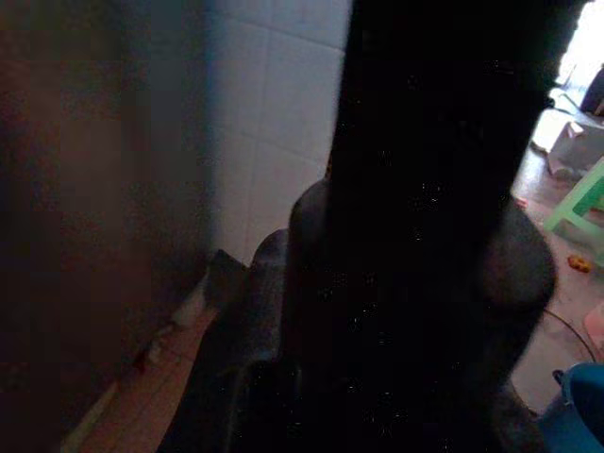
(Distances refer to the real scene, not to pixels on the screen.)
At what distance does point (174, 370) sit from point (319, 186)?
3.150 ft

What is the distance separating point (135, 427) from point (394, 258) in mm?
929

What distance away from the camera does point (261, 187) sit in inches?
37.44

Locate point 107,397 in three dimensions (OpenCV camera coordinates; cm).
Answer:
(-42.7, 36.8, 82.8)

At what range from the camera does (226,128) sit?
0.898 metres

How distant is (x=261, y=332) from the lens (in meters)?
0.068

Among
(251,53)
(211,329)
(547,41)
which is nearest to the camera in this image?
(547,41)

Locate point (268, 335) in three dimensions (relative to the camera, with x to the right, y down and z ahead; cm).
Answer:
(-0.7, 1.9, 6.7)

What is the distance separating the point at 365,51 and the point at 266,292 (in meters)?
0.046

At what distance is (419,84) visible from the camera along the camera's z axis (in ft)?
0.179

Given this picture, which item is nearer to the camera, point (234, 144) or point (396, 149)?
point (396, 149)

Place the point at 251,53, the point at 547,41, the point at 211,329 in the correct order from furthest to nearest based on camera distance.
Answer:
the point at 251,53
the point at 211,329
the point at 547,41

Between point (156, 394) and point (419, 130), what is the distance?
0.959 meters

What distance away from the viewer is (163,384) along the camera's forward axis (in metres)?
0.877

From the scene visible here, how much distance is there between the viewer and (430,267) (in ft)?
0.189

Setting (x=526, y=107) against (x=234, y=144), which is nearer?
(x=526, y=107)

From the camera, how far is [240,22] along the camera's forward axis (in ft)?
2.447

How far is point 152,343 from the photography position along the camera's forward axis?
94.5 centimetres

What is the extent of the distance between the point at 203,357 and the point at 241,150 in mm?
880

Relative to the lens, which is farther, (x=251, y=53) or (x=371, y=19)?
(x=251, y=53)

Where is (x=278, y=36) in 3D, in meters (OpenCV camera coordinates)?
(-0.052, -0.359, 0.732)

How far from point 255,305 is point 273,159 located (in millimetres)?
841

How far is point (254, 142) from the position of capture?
0.888 metres
